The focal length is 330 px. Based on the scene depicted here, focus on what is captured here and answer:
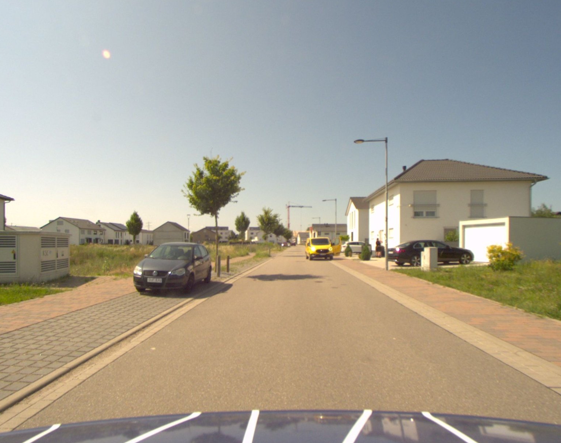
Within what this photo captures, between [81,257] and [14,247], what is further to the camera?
[81,257]

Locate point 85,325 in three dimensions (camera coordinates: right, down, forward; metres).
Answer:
(-3.86, 2.05, 6.16)

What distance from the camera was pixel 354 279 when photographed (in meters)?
13.8

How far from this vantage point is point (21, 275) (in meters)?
9.75

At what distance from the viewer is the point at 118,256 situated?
3509cm

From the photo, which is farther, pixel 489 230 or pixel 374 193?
pixel 374 193

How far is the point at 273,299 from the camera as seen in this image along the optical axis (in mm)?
9235

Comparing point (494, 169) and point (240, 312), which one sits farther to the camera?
point (494, 169)

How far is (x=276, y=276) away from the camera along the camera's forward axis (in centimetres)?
1550

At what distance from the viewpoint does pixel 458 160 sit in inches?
1175

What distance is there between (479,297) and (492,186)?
64.1 feet

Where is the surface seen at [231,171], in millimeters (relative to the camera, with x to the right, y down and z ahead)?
(-2236, -2157, 14677)

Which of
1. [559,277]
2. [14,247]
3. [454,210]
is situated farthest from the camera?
[454,210]

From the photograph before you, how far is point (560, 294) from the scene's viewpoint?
9189 millimetres

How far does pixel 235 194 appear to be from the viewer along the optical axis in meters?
15.5

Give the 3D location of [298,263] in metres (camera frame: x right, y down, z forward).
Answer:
(1.27, 3.16, 24.45)

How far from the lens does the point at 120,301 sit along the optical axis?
27.8ft

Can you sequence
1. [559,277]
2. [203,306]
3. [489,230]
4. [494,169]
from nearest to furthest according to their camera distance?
[203,306] → [559,277] → [489,230] → [494,169]

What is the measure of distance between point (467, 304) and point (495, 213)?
65.8ft

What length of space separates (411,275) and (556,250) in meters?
10.5

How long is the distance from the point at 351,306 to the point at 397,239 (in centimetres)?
1897

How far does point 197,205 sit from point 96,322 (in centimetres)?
894

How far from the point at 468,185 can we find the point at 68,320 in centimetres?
2628
